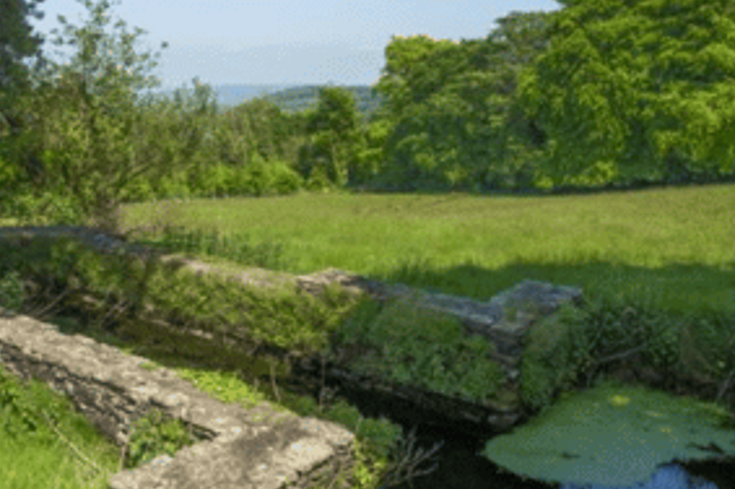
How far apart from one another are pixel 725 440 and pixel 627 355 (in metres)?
1.70

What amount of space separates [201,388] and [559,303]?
223 inches

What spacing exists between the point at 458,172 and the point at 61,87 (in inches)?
1034

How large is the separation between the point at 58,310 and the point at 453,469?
8.89 meters

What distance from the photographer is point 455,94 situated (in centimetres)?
3831

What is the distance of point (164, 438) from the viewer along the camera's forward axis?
630 centimetres

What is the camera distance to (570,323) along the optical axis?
1062cm

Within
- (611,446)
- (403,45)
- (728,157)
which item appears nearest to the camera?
(611,446)

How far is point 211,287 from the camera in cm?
1198

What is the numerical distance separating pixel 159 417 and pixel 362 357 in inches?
186

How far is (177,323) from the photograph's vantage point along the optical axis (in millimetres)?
12841

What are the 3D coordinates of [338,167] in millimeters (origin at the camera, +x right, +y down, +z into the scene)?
(-2168, -5014, 45053)

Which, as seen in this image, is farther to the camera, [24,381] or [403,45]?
[403,45]

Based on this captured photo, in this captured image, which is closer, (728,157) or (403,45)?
(728,157)

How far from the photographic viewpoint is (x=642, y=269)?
1486 centimetres

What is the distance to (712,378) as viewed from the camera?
10643 mm

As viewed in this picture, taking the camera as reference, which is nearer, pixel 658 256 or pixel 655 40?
pixel 658 256

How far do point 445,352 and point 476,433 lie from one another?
100 centimetres

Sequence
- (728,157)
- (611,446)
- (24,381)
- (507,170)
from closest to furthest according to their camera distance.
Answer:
(24,381), (611,446), (728,157), (507,170)

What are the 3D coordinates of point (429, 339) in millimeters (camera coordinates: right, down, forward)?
(662, 1189, 10152)

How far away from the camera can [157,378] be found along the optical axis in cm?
684

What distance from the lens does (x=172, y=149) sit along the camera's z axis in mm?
15303

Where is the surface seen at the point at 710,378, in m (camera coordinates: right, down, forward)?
(4.02, 1.52, 10.64)
